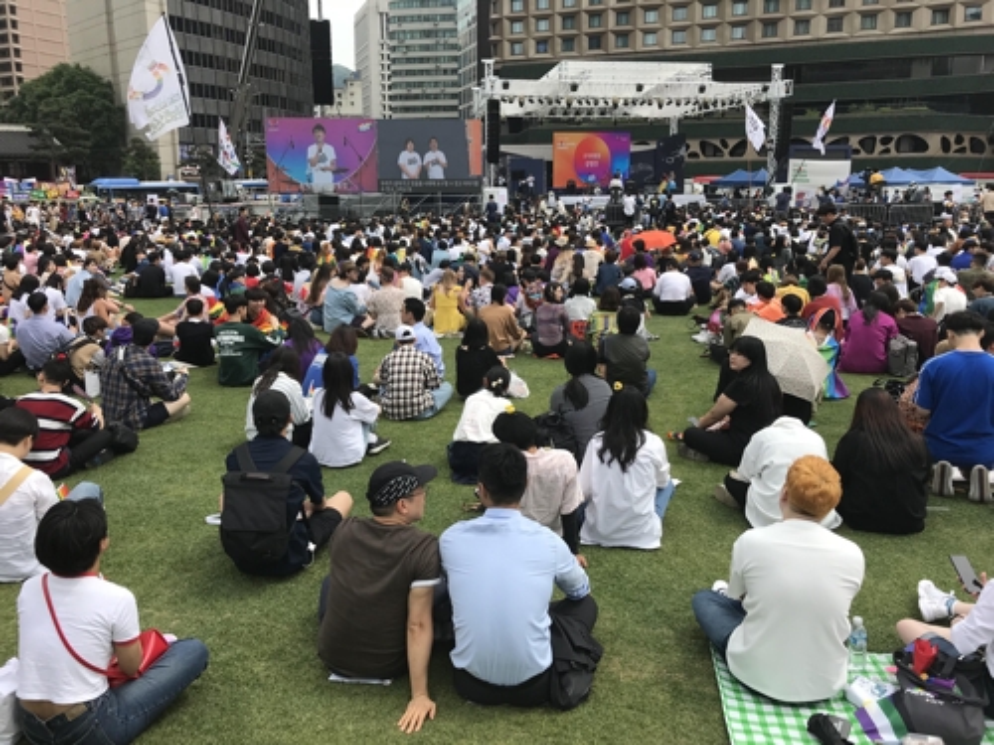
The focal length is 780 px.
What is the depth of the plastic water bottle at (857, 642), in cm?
382.4
